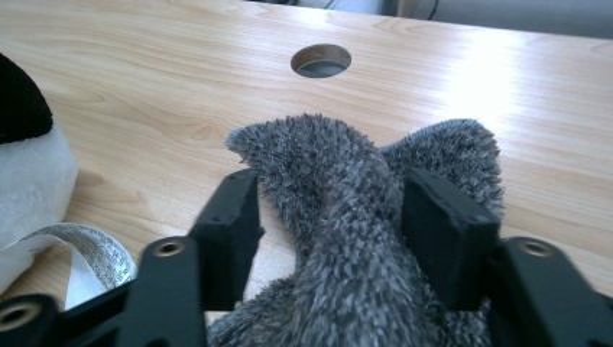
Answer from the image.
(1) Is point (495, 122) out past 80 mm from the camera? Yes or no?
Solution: Yes.
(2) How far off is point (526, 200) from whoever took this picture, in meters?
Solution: Somewhere near 0.161 m.
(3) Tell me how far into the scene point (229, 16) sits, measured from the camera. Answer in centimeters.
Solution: Point (229, 16) sits about 32.7 cm away.
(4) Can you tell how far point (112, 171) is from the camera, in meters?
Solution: It's roughly 0.205 m from the lens.
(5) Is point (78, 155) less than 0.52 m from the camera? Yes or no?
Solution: Yes.
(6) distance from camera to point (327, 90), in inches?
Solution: Around 9.2 in.
